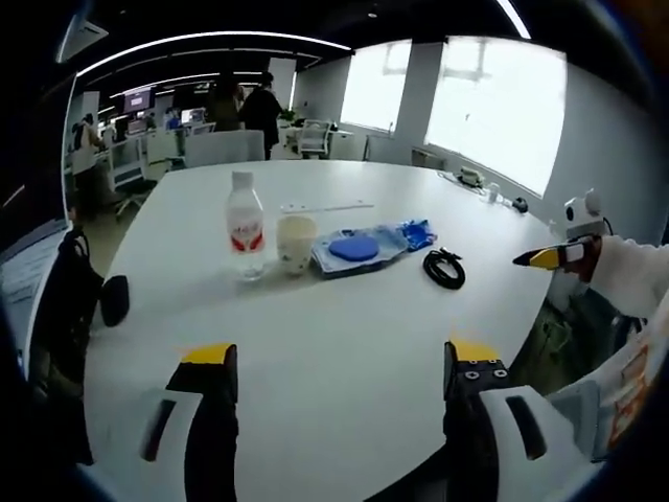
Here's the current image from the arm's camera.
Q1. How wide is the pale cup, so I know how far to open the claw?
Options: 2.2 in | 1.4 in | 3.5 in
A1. 2.2 in

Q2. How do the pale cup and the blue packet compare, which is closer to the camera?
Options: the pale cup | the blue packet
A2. the pale cup

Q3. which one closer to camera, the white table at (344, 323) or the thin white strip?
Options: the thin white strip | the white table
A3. the white table

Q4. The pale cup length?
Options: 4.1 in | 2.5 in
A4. 4.1 in

